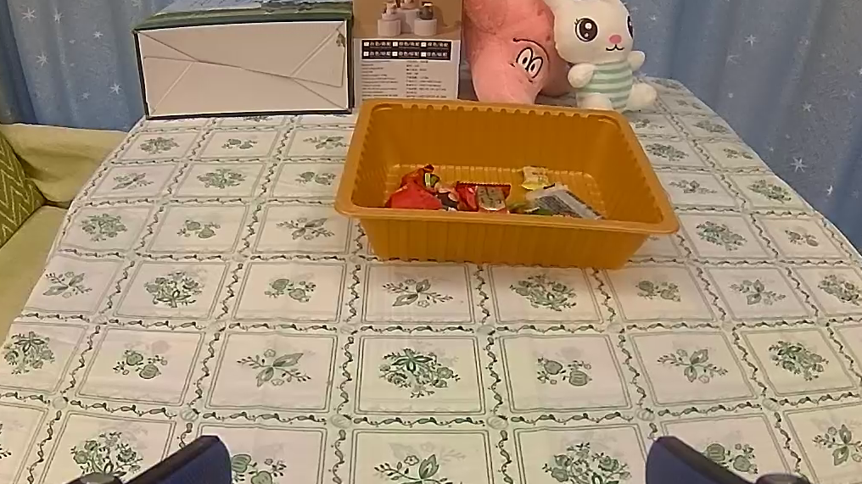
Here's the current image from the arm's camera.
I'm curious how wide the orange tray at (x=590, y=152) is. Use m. 0.276
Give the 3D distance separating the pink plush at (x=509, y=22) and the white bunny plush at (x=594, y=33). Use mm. 109
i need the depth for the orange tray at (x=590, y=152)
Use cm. 64.6
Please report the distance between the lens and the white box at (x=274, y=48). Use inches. 28.0
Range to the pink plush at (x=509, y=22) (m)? 0.753
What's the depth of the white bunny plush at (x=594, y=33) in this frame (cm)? 72.1
